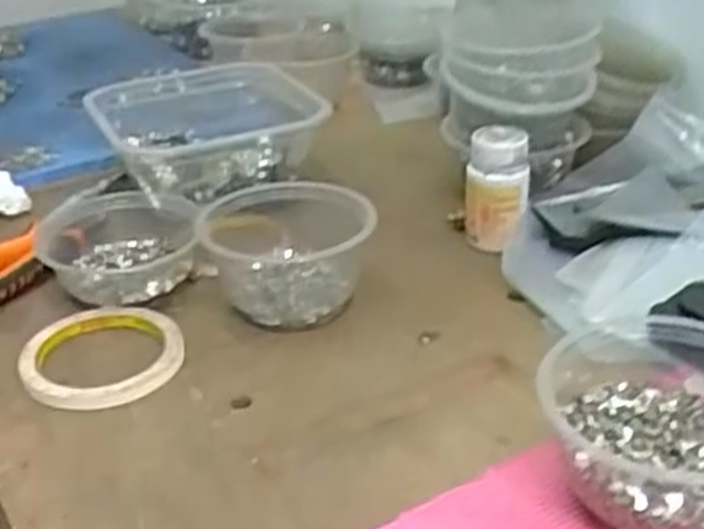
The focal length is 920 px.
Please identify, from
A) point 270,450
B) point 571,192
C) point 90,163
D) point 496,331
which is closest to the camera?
point 270,450

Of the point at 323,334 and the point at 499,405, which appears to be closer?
the point at 499,405

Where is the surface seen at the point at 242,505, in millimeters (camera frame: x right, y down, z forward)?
(-54, 119, 458)

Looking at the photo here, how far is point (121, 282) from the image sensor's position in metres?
0.60

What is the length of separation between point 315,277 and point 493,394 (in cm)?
15.2

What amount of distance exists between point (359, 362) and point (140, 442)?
13.7 cm

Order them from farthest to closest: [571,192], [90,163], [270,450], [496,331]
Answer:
[90,163] → [571,192] → [496,331] → [270,450]

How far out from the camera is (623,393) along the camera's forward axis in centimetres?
46.0

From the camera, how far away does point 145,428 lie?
505 mm

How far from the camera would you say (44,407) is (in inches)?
20.77

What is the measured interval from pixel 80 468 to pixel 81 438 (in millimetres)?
25

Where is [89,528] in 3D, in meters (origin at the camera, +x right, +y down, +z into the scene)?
(-0.126, 0.127, 0.442)

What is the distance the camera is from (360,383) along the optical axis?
1.765ft

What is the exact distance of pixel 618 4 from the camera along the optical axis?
2.820 ft

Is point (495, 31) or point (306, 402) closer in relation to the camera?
point (306, 402)

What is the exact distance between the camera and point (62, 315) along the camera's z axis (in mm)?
608

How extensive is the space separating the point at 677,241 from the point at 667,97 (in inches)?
5.96

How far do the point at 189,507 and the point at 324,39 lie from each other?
0.73 meters

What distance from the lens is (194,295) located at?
0.62 metres

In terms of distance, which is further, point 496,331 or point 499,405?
point 496,331

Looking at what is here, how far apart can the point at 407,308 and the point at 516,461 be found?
16.7cm

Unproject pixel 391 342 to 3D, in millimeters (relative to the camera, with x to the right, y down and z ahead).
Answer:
(24, 48, 574)

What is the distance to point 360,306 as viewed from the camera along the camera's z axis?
61.4cm
